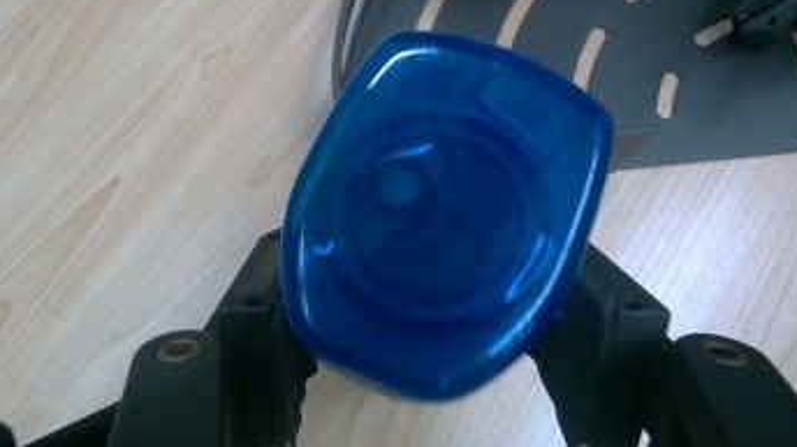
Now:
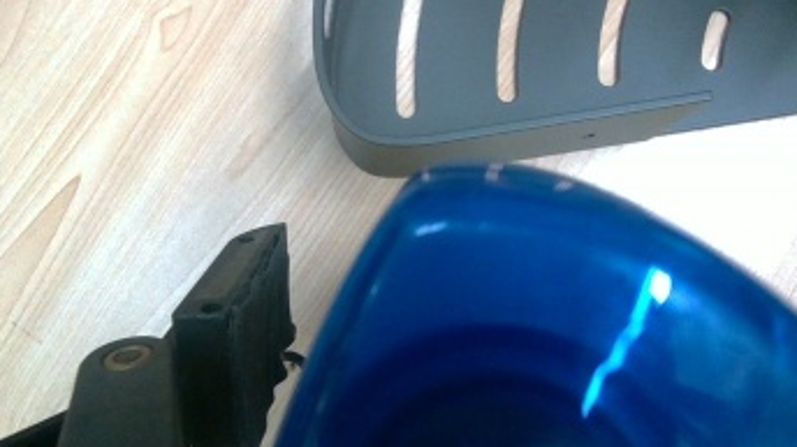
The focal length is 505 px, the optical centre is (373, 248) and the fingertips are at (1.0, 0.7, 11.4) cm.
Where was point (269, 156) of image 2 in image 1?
[286, 171]
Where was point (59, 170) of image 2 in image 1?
[102, 172]
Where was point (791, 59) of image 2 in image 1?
[731, 113]
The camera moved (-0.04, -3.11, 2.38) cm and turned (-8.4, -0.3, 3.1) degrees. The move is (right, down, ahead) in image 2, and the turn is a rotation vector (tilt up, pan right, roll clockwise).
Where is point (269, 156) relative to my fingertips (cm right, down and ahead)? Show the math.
Same point in image 1: (286, 171)
Lens distortion: small
Without the rotation = (286, 171) rotated by (8.4, 0.3, -3.1) degrees = (280, 98)
Shift in y = 98 − 156 = -58 px
Pixels from centre = 98 − 248 = -150 px
Depth = (focal length × move down − pixels from centre × move ahead) ÷ shift = (505 × (-3.11) − (-150) × 2.38) ÷ (-58) = (-1570.55 − (-357)) ÷ (-58) = -1213.55 ÷ (-58) = 20.9 cm
Right of the camera = (x − centre x) × depth ÷ focal length = (269 − 373) × 20.9 ÷ 505 = -4.3 cm
Down from the camera = (y − centre y) × depth ÷ focal length = (156 − 248) × 20.9 ÷ 505 = -3.8 cm
From the fingertips = (right, down, depth) − fingertips = (-4.3, -3.8, 20.9) − (1.0, 0.7, 11.4) = (-5.3, -4.5, 9.5) cm
Would closing now pinch that exact spot? no
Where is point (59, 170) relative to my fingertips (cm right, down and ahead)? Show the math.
Same point in image 1: (102, 172)
Lens distortion: small
Without the rotation = (102, 172) rotated by (8.4, 0.3, -3.1) degrees = (91, 110)
Shift in y = 110 − 170 = -60 px
Pixels from centre = 110 − 248 = -138 px
Depth = (focal length × move down − pixels from centre × move ahead) ÷ shift = (505 × (-3.11) − (-138) × 2.38) ÷ (-60) = (-1570.55 − (-328.44)) ÷ (-60) = -1242.11 ÷ (-60) = 20.7 cm
Right of the camera = (x − centre x) × depth ÷ focal length = (59 − 373) × 20.7 ÷ 505 = -12.9 cm
Down from the camera = (y − centre y) × depth ÷ focal length = (170 − 248) × 20.7 ÷ 505 = -3.2 cm
From the fingertips = (right, down, depth) − fingertips = (-12.9, -3.2, 20.7) − (1.0, 0.7, 11.4) = (-13.9, -3.9, 9.3) cm
Would closing now pinch that exact spot? no
